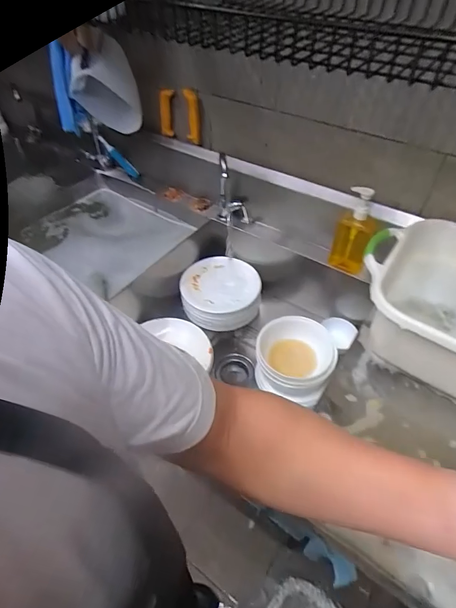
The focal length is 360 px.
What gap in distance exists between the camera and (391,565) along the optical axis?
0.526 meters

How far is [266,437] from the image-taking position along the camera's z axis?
0.333 m

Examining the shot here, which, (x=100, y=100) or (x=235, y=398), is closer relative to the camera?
(x=235, y=398)

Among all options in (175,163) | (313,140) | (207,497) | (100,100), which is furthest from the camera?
(207,497)

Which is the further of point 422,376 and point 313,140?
point 313,140

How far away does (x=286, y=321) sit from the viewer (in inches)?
36.02

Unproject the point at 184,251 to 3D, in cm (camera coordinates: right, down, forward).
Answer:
(-14.4, -17.3, 118.6)

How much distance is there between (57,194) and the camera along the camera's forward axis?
146.4cm

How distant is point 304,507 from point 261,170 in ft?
2.863

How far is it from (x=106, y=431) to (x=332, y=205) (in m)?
0.831

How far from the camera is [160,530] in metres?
0.297

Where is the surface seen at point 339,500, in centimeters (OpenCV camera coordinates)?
(9.6, 16.9, 31.1)

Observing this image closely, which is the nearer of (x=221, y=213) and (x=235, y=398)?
(x=235, y=398)

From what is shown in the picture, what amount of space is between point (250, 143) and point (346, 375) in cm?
70.6

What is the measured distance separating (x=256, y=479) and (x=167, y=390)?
12.5 centimetres

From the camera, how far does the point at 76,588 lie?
0.198 meters

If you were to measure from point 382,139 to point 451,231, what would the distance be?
0.253 meters

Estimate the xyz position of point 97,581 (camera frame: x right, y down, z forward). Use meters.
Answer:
(-0.077, 0.164, 0.214)

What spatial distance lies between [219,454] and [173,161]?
1072 millimetres

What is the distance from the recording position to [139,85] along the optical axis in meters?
1.069

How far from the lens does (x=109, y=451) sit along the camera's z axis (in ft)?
0.818

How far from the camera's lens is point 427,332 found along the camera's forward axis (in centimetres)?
59.1

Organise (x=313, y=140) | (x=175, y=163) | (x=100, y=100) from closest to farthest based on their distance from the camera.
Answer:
1. (x=313, y=140)
2. (x=100, y=100)
3. (x=175, y=163)
